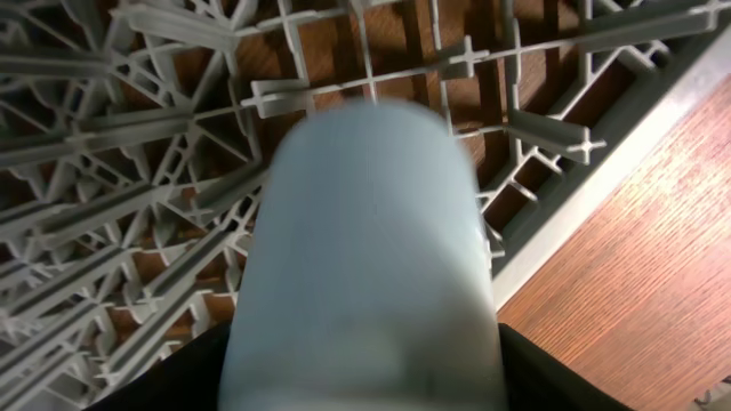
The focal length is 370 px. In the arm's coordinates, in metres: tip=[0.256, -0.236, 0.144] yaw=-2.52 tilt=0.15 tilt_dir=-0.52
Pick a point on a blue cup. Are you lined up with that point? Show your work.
Blue cup: pixel (360, 251)
Going straight down, the gripper lands at: (378, 193)
Gap right in the picture ≈ 0.000 m
Gap up in the picture ≈ 0.029 m (measured parallel to the ground, though from here the point appears below the landing spot)
Picture right, in the arm's axes = (cos(yaw), sin(yaw)) = (cos(-2.52), sin(-2.52)) = (-0.813, -0.582)
Picture up, in the arm's axes = (-sin(yaw), cos(yaw)) = (0.582, -0.813)
Move = gap right * picture right + gap up * picture up = 0.000 * (-0.813, -0.582) + 0.029 * (0.582, -0.813) = (0.017, -0.024) m
Target = tip + move = (0.256, -0.236) + (0.017, -0.024) = (0.273, -0.260) m
Distance to move = sqrt(0.017^2 + (-0.024)^2) = 0.029 m
Lined up (within 0.02 m)? 0.029 >= 0.02, so no
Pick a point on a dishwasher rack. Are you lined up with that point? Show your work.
Dishwasher rack: pixel (136, 136)
Going straight down, the gripper lands at: (378, 193)
Gap right in the picture ≈ -0.147 m
Gap up in the picture ≈ 0.035 m
Picture right, in the arm's axes = (cos(yaw), sin(yaw)) = (cos(-2.52), sin(-2.52)) = (-0.813, -0.582)
Picture up, in the arm's axes = (-sin(yaw), cos(yaw)) = (0.582, -0.813)
Move = gap right * picture right + gap up * picture up = -0.147 * (-0.813, -0.582) + 0.035 * (0.582, -0.813) = (0.140, 0.057) m
Target = tip + move = (0.256, -0.236) + (0.140, 0.057) = (0.396, -0.179) m
Distance to move = sqrt(0.140^2 + 0.057^2) = 0.151 m
Lined up (within 0.02 m)? 0.151 >= 0.02, so no
